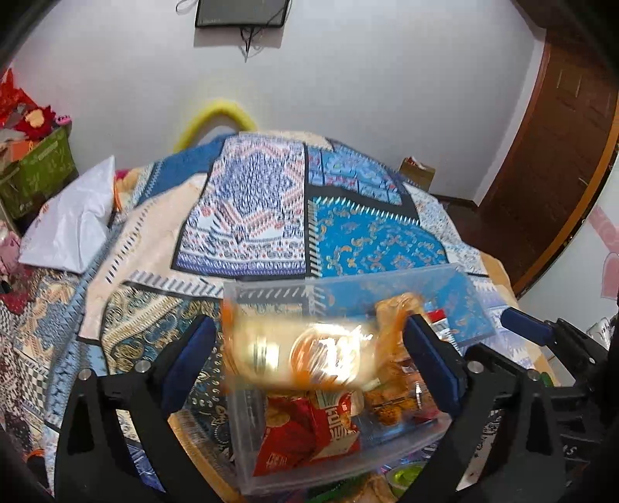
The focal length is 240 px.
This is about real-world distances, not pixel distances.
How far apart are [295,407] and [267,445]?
0.037 meters

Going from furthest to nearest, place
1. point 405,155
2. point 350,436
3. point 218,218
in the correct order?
point 405,155 → point 218,218 → point 350,436

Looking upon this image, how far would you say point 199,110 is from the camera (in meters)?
0.946

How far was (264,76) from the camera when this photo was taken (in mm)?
906

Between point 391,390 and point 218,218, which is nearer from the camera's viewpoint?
point 391,390

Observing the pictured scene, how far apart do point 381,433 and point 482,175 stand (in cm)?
222.3

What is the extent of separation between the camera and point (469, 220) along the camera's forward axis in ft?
5.693

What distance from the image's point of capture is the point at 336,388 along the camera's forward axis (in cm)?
13.2

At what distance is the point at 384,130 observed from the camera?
124.2 centimetres

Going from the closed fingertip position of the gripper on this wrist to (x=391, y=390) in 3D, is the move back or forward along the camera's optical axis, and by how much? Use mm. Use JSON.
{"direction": "forward", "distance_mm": 42}

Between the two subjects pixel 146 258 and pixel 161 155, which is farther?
pixel 161 155

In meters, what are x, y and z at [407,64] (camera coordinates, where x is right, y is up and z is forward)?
(0.531, 1.014, 0.929)

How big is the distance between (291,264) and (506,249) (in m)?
2.007

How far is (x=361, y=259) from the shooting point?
310 mm

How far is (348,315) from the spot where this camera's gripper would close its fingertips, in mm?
140

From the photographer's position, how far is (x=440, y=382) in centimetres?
6.7

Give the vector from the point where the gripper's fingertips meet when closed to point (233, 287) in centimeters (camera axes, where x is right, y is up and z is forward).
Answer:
(-6.3, 0.4, 5.6)

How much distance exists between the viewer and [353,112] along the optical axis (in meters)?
1.132

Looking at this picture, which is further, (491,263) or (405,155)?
(405,155)

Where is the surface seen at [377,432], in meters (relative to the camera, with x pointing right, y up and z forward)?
(0.063, -0.171, 0.168)

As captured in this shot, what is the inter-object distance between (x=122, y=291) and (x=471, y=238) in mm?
2022

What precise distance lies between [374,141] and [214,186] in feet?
4.002

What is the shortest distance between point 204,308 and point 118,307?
4.21 inches

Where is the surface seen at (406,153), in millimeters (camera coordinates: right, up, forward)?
(632, 631, 1384)

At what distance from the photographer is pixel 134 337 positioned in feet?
0.631

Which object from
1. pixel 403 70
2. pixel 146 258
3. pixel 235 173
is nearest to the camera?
pixel 146 258

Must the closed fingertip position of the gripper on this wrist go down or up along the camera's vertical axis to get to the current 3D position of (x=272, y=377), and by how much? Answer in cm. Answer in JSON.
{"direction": "down", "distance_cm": 4.0}
